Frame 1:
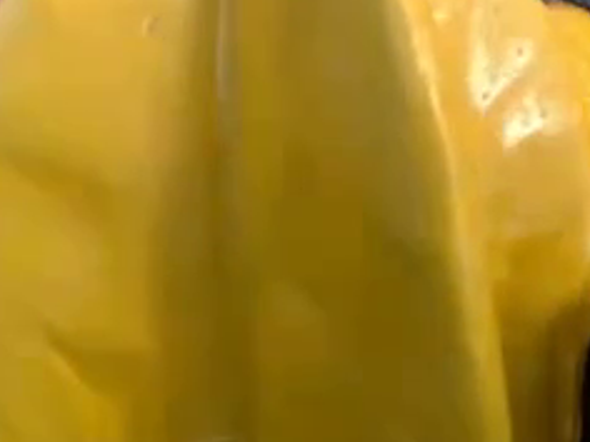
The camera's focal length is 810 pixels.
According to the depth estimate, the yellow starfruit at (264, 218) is 72 millimeters from the camera.
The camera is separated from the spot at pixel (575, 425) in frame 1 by 90 millimeters.
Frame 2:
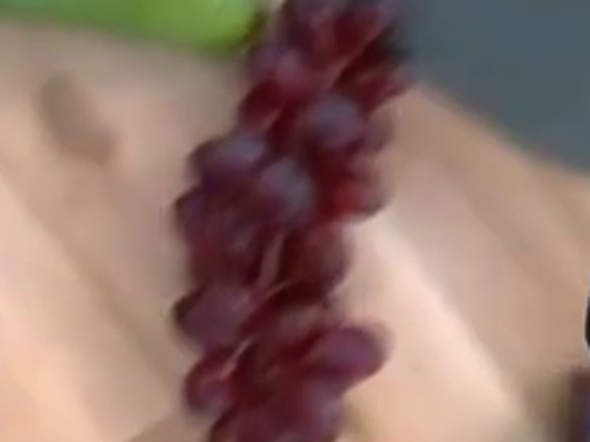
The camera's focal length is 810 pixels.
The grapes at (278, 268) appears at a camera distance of 240 millimeters.
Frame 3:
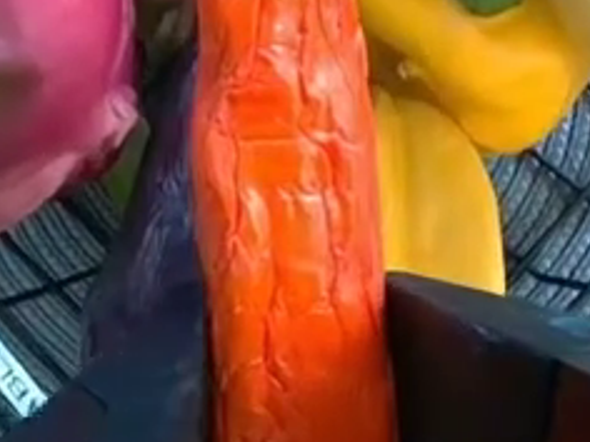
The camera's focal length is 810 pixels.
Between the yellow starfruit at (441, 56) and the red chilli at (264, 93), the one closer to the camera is the red chilli.
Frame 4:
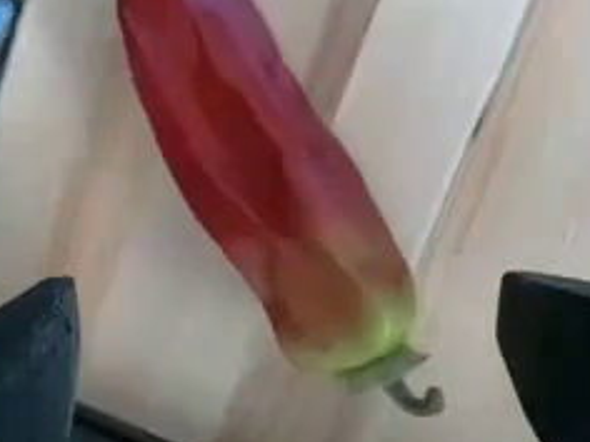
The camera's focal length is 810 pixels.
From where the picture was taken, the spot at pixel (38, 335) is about 84 millimeters away.
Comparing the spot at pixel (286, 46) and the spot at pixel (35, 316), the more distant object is the spot at pixel (286, 46).
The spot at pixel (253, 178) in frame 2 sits 228 millimeters from the camera.
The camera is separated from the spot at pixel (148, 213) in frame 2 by 271 millimeters.
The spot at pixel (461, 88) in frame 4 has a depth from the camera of 220 millimeters.
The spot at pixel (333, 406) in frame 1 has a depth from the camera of 73 millimeters.
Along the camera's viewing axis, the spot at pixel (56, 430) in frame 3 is 62 millimeters out.
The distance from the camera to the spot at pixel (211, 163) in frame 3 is 91 millimeters.
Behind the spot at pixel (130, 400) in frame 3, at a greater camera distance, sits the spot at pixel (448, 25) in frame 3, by 105 millimeters.
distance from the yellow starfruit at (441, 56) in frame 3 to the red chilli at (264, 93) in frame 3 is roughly 95 millimeters
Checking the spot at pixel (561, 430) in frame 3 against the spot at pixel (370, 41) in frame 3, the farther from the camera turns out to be the spot at pixel (370, 41) in frame 3.
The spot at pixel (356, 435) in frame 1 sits 73 millimeters from the camera.
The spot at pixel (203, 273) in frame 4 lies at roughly 235 millimeters from the camera.
